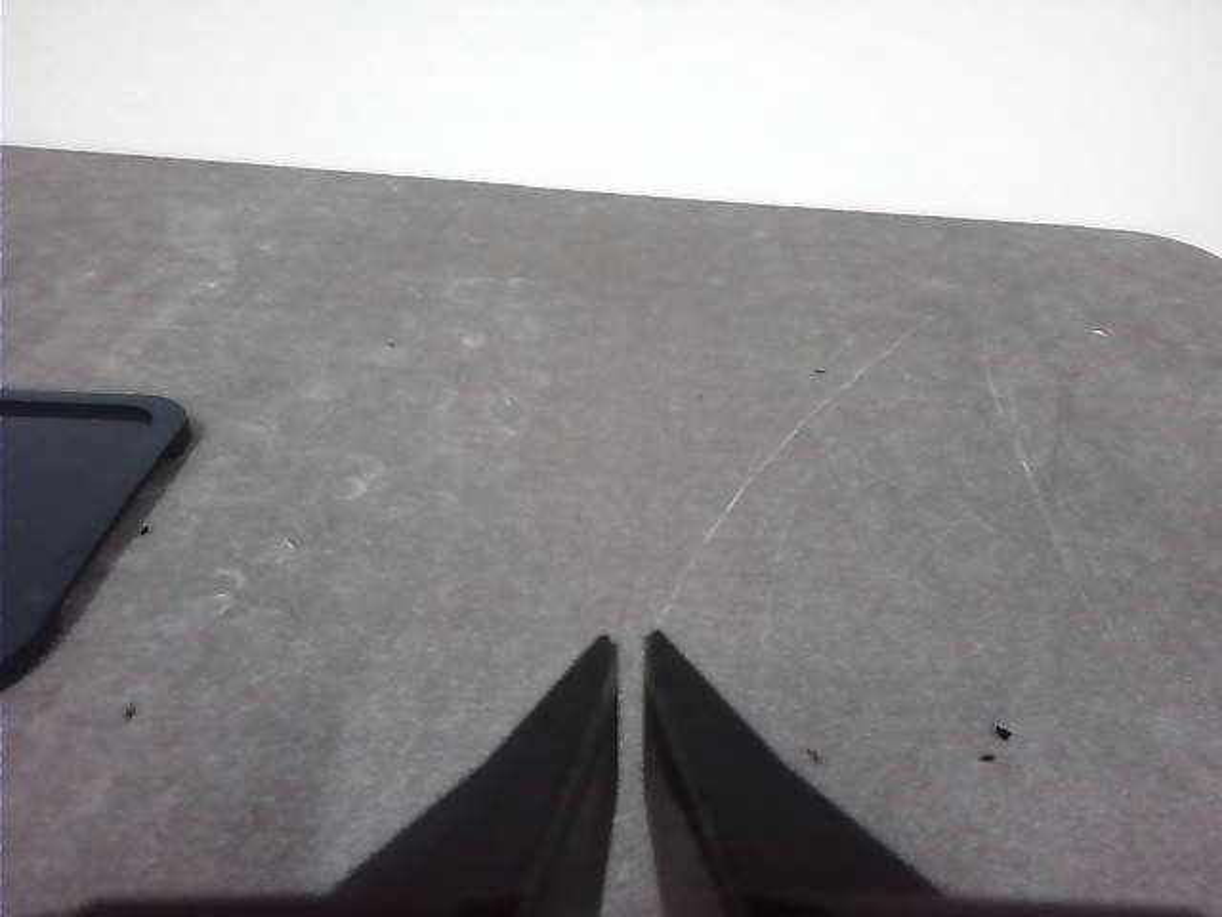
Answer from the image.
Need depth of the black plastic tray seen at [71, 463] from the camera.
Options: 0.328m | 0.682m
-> 0.328m
